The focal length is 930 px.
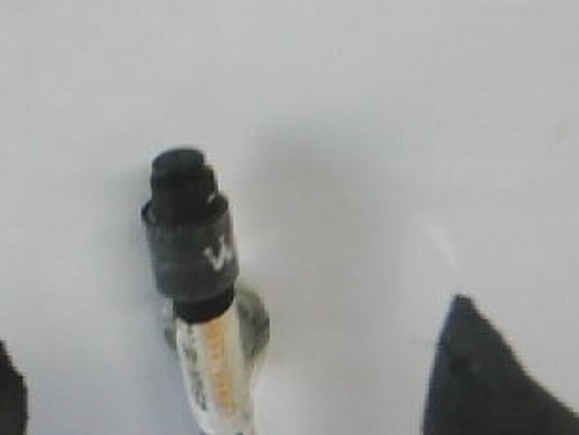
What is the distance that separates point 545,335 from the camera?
10.52 inches

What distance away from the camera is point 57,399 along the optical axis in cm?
27.8

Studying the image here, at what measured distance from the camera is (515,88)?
0.733 ft

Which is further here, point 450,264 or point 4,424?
point 450,264

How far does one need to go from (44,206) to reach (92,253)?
0.02 meters

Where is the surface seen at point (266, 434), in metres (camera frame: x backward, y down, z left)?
(-0.287, 0.066, 0.007)

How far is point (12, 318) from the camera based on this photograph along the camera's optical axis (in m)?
0.26

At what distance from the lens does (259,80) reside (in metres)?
0.22

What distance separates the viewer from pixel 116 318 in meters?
0.26

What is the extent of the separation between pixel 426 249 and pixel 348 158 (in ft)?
0.12

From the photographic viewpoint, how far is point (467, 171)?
23.6cm

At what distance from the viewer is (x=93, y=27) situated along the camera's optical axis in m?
0.21

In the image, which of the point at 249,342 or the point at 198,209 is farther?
the point at 249,342

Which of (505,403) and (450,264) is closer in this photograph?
(505,403)

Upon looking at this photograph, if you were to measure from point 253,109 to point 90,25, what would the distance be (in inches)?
1.71

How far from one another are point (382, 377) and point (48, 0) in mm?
142

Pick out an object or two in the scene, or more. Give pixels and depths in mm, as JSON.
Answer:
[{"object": "marker", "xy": [207, 346], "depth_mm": 232}]

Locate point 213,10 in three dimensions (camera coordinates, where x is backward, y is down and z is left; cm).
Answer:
(-21.0, -4.7, 1.7)
